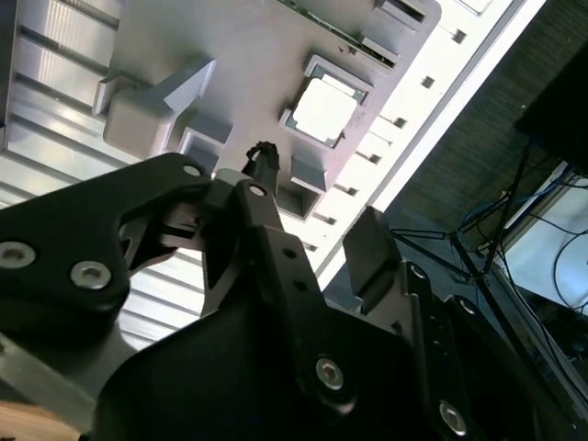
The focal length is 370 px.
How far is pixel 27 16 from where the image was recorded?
28.3cm

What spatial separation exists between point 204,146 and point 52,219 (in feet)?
0.882

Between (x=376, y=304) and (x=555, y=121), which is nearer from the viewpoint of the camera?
(x=376, y=304)

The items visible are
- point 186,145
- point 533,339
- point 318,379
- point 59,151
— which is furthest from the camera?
point 533,339

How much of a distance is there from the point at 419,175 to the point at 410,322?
1259 mm

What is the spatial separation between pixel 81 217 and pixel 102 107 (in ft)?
0.796

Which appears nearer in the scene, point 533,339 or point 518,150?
point 533,339

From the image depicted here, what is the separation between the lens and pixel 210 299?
0.344ft

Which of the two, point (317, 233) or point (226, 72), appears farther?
point (317, 233)

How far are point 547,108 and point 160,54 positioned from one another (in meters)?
1.221

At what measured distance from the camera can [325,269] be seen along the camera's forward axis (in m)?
0.418

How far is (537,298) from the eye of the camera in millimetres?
1479

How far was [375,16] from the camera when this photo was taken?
0.898 ft

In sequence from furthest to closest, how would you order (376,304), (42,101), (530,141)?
(530,141)
(42,101)
(376,304)

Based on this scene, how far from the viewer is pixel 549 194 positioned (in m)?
1.148

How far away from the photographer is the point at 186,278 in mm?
428

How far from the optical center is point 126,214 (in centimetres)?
8.5

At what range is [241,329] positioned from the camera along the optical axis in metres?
0.075

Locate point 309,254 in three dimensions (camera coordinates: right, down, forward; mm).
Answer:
(18, 41, 407)

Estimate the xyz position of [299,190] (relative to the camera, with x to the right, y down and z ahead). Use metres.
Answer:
(0.007, -0.026, 0.356)

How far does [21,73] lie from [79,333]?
0.341 meters

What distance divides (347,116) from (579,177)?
1.166 m

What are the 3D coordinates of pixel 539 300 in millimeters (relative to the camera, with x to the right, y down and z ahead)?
(1022, 345, 1491)
